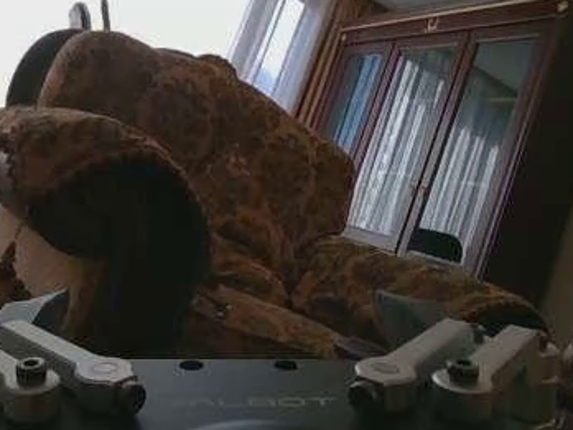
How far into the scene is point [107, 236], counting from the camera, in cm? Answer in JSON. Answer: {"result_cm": 99.6}
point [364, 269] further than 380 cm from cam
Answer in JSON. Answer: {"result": false}
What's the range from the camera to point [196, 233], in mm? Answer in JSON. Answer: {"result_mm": 1024}
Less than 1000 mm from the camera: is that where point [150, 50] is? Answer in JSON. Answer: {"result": false}
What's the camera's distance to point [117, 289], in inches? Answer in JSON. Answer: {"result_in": 39.4}
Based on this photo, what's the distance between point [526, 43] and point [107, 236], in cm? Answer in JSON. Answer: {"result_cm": 255.1}
